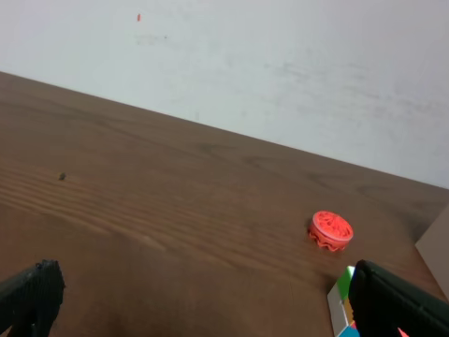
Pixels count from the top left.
the orange round toy left or right of hand: Right.
the orange round toy approach depth from the gripper tips: 23.4 centimeters.
